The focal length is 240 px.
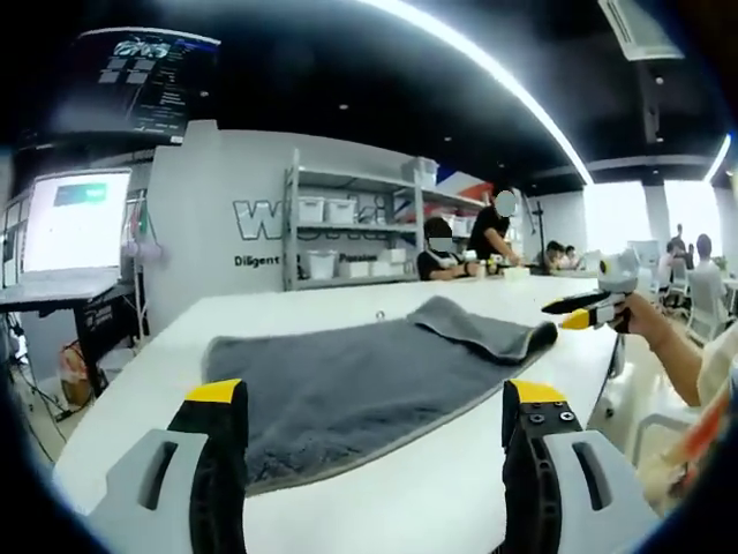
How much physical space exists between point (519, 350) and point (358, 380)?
22.9cm

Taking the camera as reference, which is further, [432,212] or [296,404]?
[432,212]

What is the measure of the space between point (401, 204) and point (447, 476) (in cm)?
361.2

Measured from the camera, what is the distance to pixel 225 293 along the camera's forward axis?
236.5cm

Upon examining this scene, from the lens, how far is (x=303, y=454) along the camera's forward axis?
13.5 centimetres

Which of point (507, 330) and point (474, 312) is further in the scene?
point (474, 312)

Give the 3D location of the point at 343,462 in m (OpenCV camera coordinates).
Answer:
(-0.022, 0.134, 0.139)

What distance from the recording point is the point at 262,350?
0.34m

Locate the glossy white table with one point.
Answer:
[451,495]

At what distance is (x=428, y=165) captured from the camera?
2.99 m

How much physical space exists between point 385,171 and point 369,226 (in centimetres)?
135.3

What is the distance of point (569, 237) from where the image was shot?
14.165 ft

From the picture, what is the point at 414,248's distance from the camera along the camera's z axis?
3.56 m

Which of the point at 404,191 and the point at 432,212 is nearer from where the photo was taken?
the point at 404,191

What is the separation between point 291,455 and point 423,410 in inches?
5.08

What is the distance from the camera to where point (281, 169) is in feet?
8.65

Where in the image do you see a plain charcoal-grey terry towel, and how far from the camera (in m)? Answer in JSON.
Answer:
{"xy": [369, 387], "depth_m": 0.253}

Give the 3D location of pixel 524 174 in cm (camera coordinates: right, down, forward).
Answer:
(314.5, -210.8, 407.2)

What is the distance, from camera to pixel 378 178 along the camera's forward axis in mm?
2614
